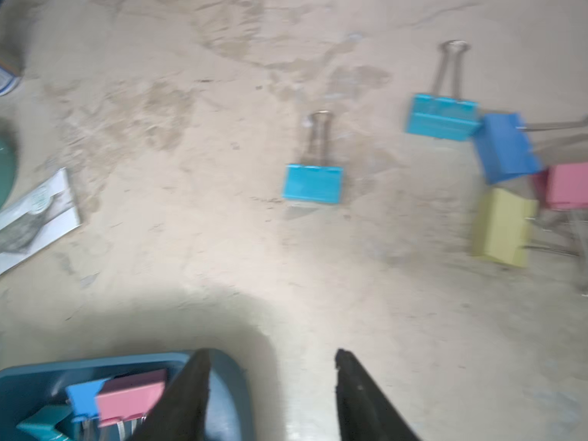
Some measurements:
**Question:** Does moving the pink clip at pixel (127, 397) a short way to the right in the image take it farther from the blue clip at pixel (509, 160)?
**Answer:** No.

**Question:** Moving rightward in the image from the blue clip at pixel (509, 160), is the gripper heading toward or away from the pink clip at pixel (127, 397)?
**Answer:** Away from.

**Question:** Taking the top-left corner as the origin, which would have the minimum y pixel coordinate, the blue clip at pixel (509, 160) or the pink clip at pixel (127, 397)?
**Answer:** The blue clip.

